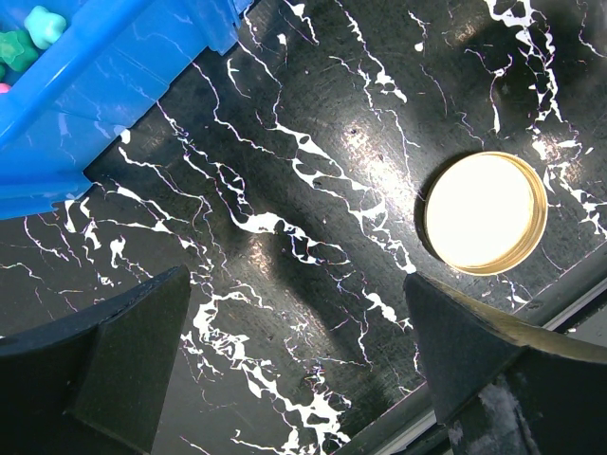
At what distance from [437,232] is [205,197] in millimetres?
165

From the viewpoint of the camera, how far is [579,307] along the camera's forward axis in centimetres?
28.2

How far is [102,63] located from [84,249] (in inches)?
5.72

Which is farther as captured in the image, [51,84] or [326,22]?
[326,22]

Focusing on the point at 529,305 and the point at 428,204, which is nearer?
the point at 428,204

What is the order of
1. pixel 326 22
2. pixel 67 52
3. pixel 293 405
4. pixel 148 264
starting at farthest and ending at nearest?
pixel 293 405
pixel 148 264
pixel 326 22
pixel 67 52

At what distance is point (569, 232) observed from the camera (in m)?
0.268

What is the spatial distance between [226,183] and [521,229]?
0.213 m

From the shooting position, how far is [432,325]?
0.408ft

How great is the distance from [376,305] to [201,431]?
167mm

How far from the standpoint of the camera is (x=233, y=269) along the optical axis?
0.866 ft

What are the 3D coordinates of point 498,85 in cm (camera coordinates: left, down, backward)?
(-13.2, -9.9, -24.9)

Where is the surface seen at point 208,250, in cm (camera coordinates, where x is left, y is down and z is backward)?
(6.8, 1.4, -26.1)

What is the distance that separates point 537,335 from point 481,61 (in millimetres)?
224

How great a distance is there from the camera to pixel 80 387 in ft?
0.252

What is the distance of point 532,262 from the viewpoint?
271 millimetres

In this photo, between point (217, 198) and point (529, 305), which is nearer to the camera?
point (217, 198)

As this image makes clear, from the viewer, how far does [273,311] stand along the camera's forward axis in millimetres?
270

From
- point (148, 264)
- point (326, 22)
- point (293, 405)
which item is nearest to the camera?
point (326, 22)

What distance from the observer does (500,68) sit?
0.247m

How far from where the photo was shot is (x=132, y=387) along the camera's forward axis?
101 mm

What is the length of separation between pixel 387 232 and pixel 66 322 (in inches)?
8.31

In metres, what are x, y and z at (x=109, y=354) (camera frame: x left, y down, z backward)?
(0.047, 0.030, -0.088)
